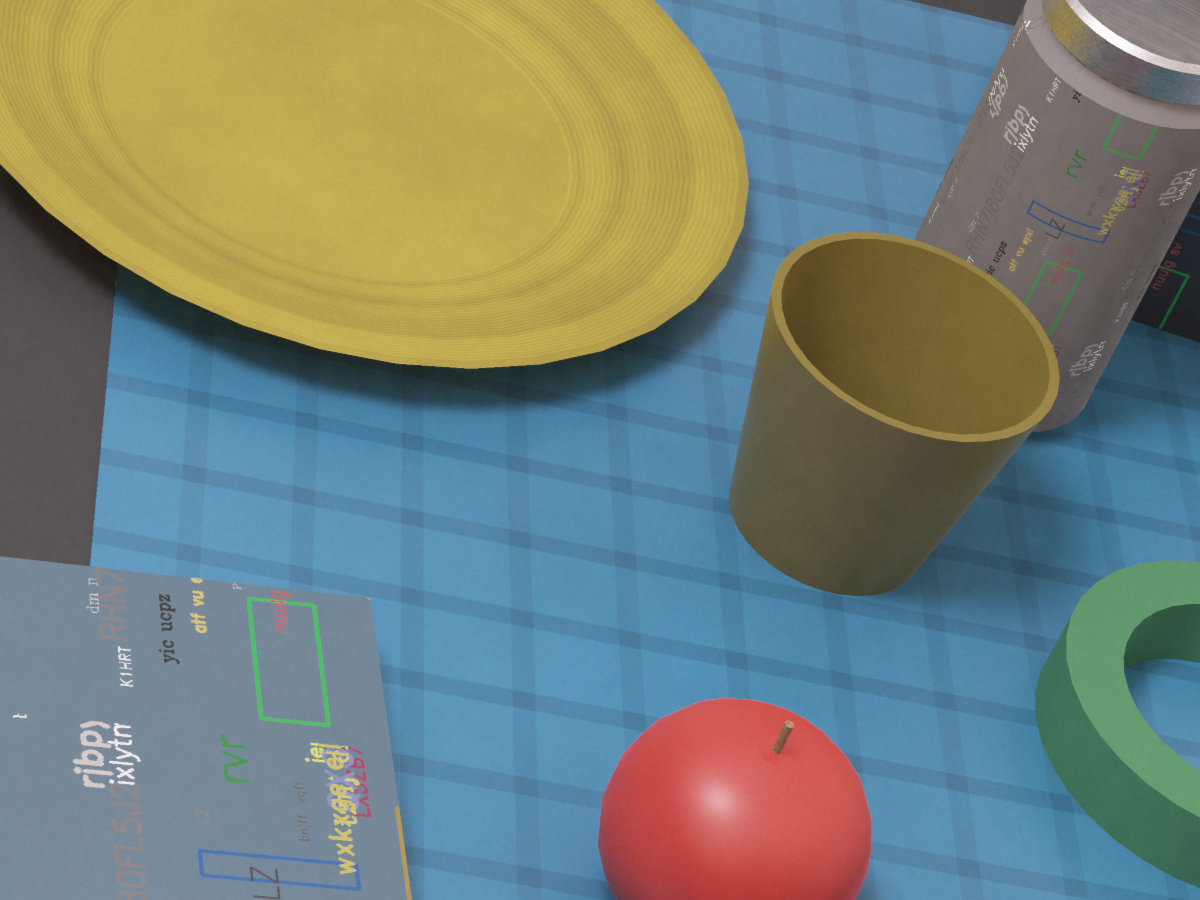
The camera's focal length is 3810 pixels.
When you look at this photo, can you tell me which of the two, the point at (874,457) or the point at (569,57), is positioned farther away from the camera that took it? The point at (569,57).
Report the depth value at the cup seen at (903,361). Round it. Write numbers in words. One hundred fourteen centimetres.
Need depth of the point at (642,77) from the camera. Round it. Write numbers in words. One hundred twenty-five centimetres.
